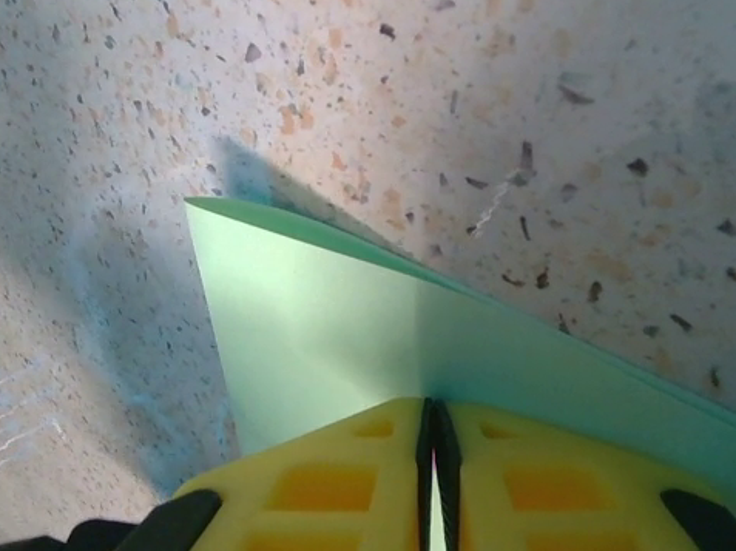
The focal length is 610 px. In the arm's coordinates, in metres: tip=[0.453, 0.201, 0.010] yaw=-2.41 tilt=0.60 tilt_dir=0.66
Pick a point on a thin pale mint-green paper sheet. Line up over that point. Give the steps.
Thin pale mint-green paper sheet: at (332, 326)
Going straight down, the gripper lands at: (441, 423)
Gap right in the picture ~ -0.020 m
Gap up in the picture ~ 0.010 m
Picture right, in the arm's axes = (cos(yaw), sin(yaw)) = (cos(-2.41), sin(-2.41)) = (-0.744, -0.668)
Picture up, in the arm's axes = (-sin(yaw), cos(yaw)) = (0.668, -0.744)
Move = gap right * picture right + gap up * picture up = -0.020 * (-0.744, -0.668) + 0.010 * (0.668, -0.744) = (0.022, 0.006) m
Goal = tip + move = (0.453, 0.201) + (0.022, 0.006) = (0.475, 0.207) m
Length of the move = sqrt(0.022**2 + 0.006**2) = 0.023 m
Already lined up (within 0.02 m)? 0.023 >= 0.02, so no
